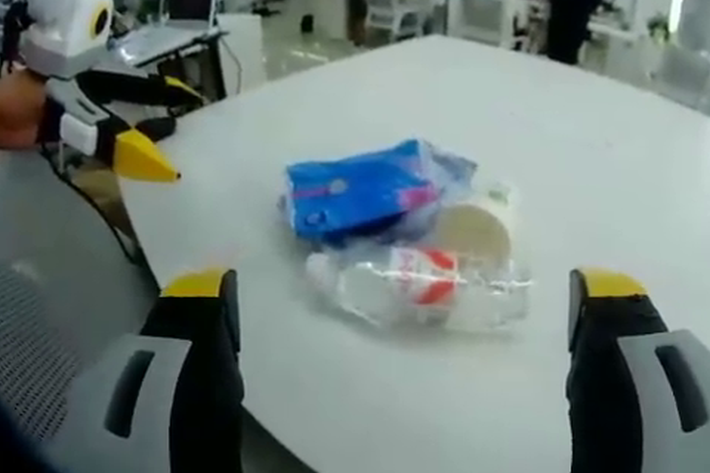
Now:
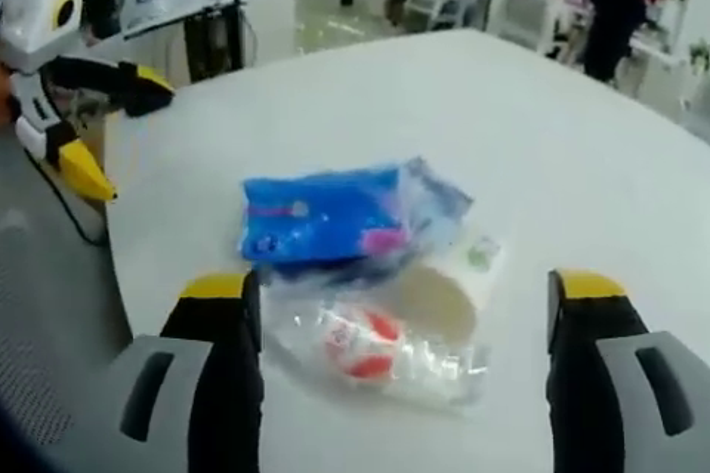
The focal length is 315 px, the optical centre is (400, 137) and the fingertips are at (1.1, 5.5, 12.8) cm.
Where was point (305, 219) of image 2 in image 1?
[343, 194]
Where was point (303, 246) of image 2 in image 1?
[350, 213]
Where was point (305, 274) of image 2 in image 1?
[351, 241]
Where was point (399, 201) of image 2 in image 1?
[422, 165]
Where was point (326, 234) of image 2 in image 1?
[365, 202]
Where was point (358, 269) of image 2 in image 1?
[394, 232]
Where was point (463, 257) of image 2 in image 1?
[485, 196]
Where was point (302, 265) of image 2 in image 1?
[348, 232]
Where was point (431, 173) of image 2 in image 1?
[436, 150]
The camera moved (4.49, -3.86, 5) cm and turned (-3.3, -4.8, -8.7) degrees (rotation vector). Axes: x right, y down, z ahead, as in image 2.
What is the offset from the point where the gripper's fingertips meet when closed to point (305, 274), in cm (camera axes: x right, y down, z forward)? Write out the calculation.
In image 1: (351, 241)
Lens distortion: too large to triangulate
Estimated depth ≈ 22.9 cm
Right of the camera ≈ -7.7 cm
Down from the camera ≈ 11.1 cm
From the fingertips = (right, down, depth) − fingertips = (-7.7, 11.1, 22.9) − (1.1, 5.5, 12.8) = (-8.8, 5.6, 10.1) cm
If I closed now, would that point be between the fingertips? no
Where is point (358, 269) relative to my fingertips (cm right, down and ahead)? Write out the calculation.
In image 1: (394, 232)
Lens distortion: too large to triangulate
Estimated depth ≈ 25.3 cm
Right of the camera ≈ -3.6 cm
Down from the camera ≈ 11.4 cm
From the fingertips = (right, down, depth) − fingertips = (-3.6, 11.4, 25.3) − (1.1, 5.5, 12.8) = (-4.7, 5.9, 12.5) cm
If I closed now, would that point be between the fingertips? no
